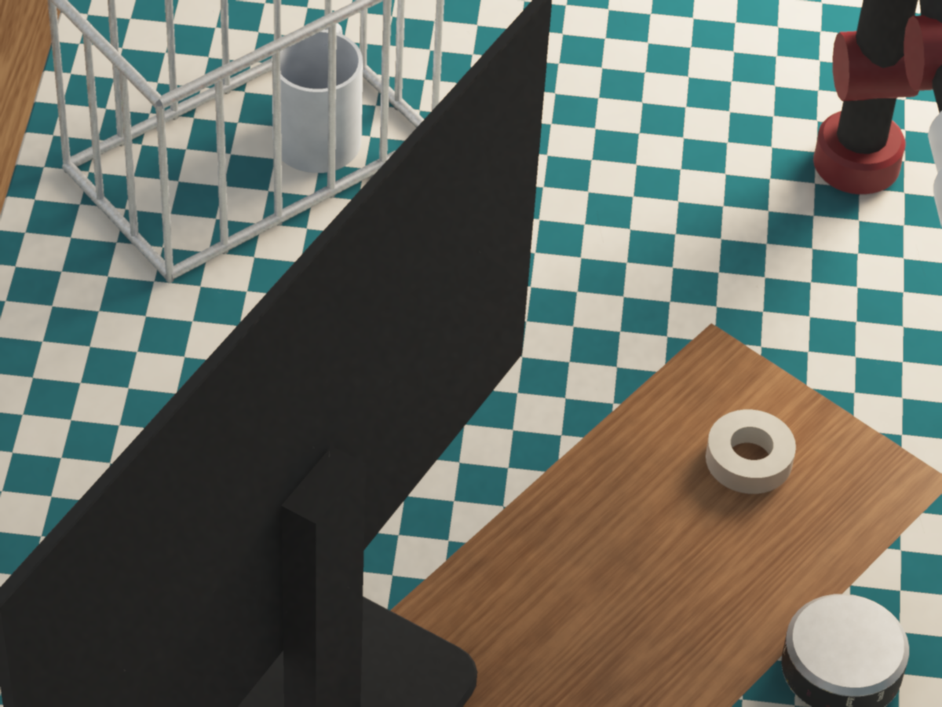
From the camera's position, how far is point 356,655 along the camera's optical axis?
74.28 inches

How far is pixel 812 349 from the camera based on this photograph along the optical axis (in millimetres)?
2189

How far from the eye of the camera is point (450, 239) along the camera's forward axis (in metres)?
1.781

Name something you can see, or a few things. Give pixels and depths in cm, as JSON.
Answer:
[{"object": "can", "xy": [845, 653], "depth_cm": 196.3}]

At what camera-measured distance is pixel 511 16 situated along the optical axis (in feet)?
7.937

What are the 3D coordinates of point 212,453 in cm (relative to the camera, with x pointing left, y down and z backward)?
(14.4, 5.6, -159.3)

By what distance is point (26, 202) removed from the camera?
88.79 inches

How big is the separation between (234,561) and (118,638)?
0.403 ft

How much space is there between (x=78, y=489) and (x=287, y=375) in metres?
0.475

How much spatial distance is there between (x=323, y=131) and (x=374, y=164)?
0.054m

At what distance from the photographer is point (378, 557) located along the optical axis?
6.703 ft

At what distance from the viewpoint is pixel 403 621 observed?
1.995 metres

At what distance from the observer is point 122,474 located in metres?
1.498

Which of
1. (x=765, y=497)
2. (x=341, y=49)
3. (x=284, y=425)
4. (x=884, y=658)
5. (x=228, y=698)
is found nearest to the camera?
(x=284, y=425)

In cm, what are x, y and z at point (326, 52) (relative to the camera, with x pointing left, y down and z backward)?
(11.5, -24.0, -228.1)

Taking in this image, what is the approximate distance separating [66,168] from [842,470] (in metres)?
0.659

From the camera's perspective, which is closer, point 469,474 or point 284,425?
point 284,425

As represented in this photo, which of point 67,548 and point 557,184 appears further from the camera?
point 557,184
